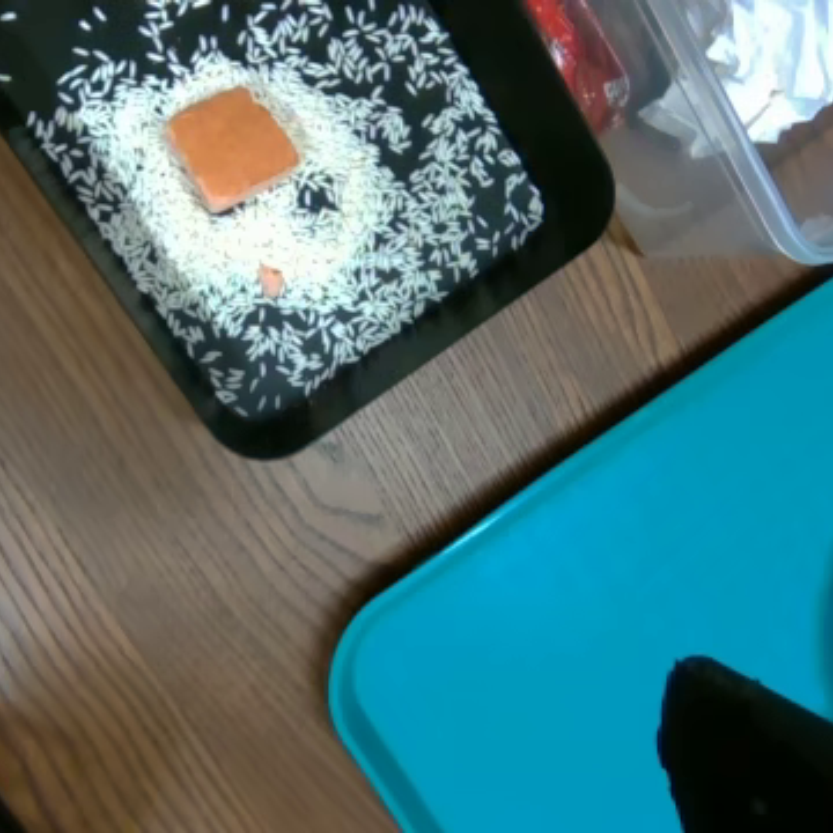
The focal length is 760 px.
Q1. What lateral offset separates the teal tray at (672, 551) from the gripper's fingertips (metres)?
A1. Laterally, the teal tray at (672, 551) lies away from the gripper tips by 0.175 m right.

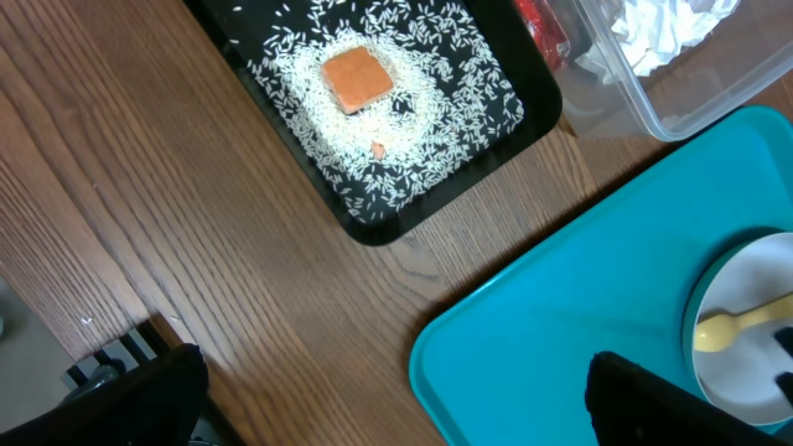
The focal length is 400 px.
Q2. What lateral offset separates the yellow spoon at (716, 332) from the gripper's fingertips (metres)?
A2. Laterally, the yellow spoon at (716, 332) lies away from the gripper tips by 0.302 m right.

